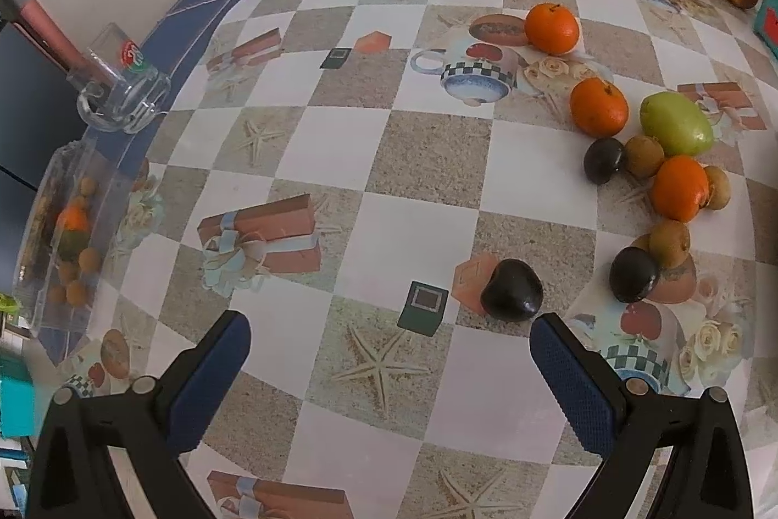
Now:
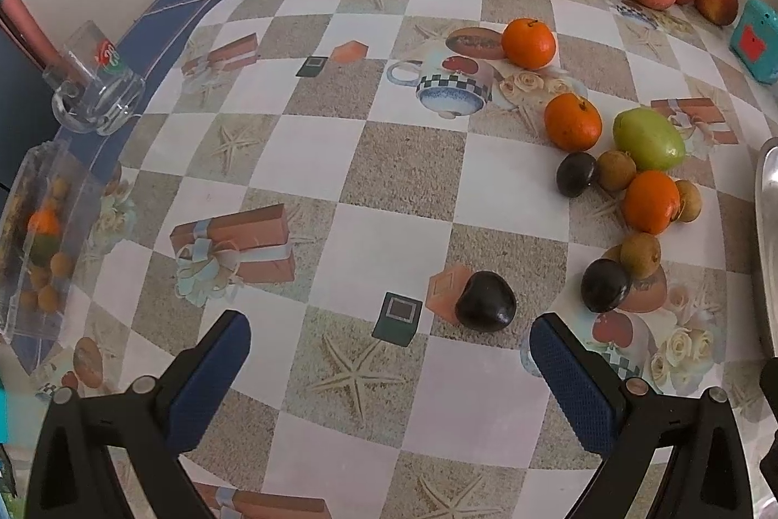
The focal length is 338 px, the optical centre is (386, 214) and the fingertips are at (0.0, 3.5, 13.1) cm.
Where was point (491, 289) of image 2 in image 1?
[518, 278]
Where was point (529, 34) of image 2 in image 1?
[552, 19]
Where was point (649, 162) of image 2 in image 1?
[677, 147]
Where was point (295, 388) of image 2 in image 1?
[320, 378]
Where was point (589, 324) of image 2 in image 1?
[617, 315]
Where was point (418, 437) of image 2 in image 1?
[439, 431]
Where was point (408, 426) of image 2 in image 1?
[431, 418]
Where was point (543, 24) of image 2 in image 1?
[565, 9]
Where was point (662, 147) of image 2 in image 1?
[690, 132]
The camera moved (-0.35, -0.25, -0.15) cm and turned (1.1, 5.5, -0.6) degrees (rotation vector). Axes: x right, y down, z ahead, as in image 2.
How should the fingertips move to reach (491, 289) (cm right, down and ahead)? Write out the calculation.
Match in image 1: (518, 278)
Lens distortion: small
Without the rotation = (518, 278) rotated by (-1.1, -5.5, 0.6) degrees = (482, 284)
Parallax in x = 482 - 491 = -9 px, too small to triangulate
Estimated depth: about 14.5 cm
Right of the camera: about 4.7 cm
Down from the camera: about 3.4 cm
From the fingertips = (right, down, depth) - fingertips = (4.7, 3.4, 14.5) - (0.0, 3.5, 13.1) = (4.7, -0.1, 1.4) cm
Between the fingers? maybe
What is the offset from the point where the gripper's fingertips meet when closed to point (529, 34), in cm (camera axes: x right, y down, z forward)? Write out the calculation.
Match in image 1: (552, 19)
Lens distortion: too large to triangulate
Estimated depth: about 19.6 cm
Right of the camera: about 9.9 cm
Down from the camera: about -12.5 cm
From the fingertips = (right, down, depth) - fingertips = (9.9, -12.5, 19.6) - (0.0, 3.5, 13.1) = (9.9, -16.0, 6.5) cm
Between the fingers? no
